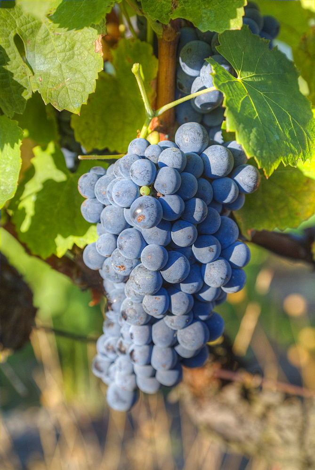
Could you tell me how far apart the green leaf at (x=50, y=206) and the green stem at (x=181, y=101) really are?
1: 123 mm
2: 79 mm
1
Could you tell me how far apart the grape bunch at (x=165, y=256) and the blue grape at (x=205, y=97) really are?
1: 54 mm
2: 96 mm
2
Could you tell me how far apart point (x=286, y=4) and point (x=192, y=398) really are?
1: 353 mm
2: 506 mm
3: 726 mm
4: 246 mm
1
